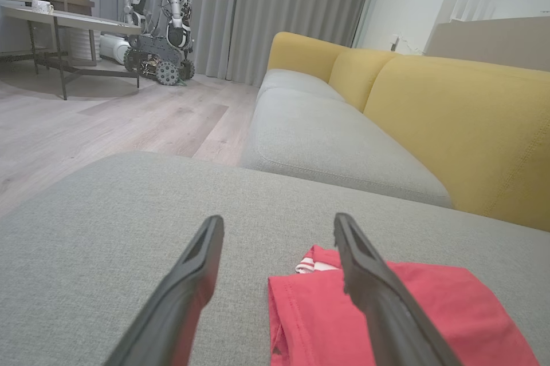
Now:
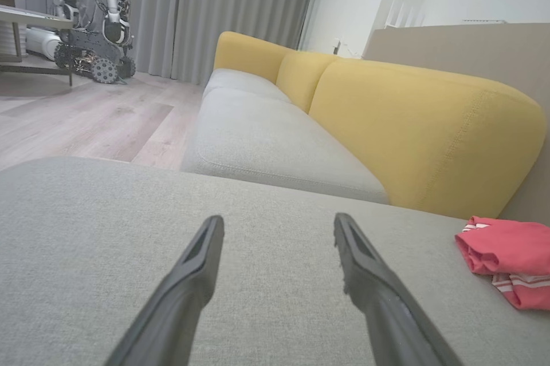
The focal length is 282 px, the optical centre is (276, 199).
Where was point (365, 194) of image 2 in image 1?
[426, 197]
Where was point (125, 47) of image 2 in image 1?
[186, 50]
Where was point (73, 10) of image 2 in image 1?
[140, 17]
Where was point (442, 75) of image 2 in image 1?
[518, 71]
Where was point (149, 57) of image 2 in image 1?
[207, 59]
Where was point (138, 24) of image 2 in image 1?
[198, 29]
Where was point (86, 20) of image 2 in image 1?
[152, 26]
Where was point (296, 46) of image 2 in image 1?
[350, 43]
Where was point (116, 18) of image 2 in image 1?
[179, 23]
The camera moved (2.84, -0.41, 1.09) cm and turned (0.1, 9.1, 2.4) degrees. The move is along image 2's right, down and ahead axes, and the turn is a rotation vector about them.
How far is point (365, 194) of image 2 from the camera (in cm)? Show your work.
In image 1: (426, 197)
Lens distortion: small
With the camera's turn undone = (426, 197) rotated by (-0.1, -9.1, -2.4) degrees = (372, 193)
Parallax in x = 372 − 365 = 7 px, too small to triangulate
Depth by eye ≈ 76.3 cm
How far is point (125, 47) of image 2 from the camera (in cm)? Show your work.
In image 1: (186, 50)
Lens distortion: small
With the camera's turn undone = (186, 50) rotated by (-0.1, -9.1, -2.4) degrees = (127, 45)
Parallax in x = 127 − 125 = 2 px, too small to triangulate
Depth by eye ≈ 252.2 cm
